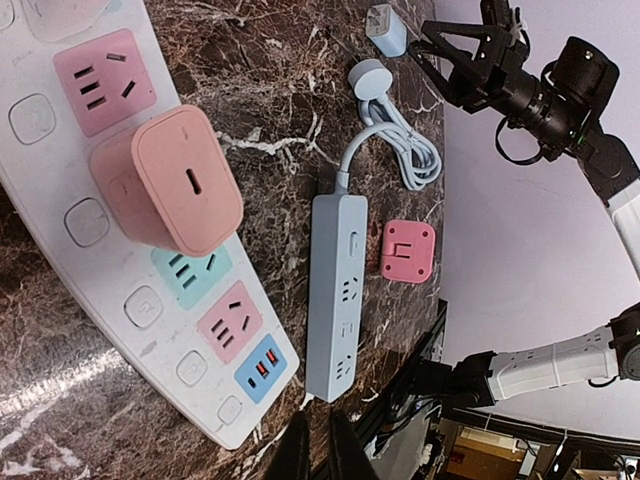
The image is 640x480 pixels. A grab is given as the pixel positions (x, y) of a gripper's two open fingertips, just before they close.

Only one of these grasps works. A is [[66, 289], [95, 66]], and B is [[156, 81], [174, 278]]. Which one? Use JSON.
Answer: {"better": "B", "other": "slips"}

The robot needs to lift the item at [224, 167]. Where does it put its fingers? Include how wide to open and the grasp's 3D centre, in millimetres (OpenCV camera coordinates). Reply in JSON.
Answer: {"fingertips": [[93, 109], [182, 258]], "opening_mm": 64, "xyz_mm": [-59, -17, 106]}

